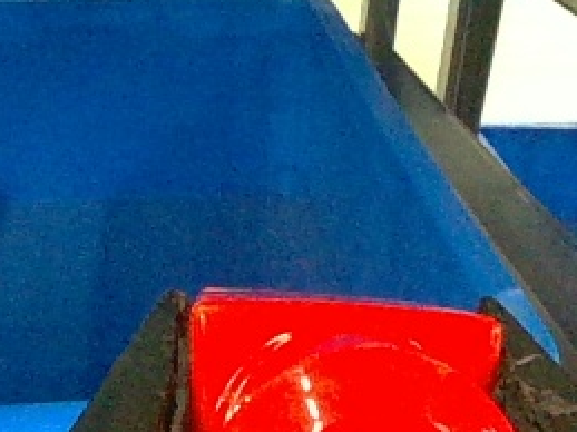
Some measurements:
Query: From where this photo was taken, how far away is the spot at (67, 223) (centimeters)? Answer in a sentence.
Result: The camera is separated from the spot at (67, 223) by 66.4 centimetres.
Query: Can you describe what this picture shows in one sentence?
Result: A glossy red object sits between two dark gripper fingers in front of a large blue surface, with dark bars and a bright area at the upper right.
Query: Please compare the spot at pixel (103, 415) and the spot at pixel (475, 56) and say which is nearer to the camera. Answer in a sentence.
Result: The spot at pixel (103, 415) and the spot at pixel (475, 56) differ in depth, and the closer of them is the spot at pixel (103, 415).
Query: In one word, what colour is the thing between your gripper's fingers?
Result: Red
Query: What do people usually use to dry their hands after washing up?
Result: A towel
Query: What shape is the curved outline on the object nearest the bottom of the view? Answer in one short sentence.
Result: It is a rounded arch, like part of a circle.
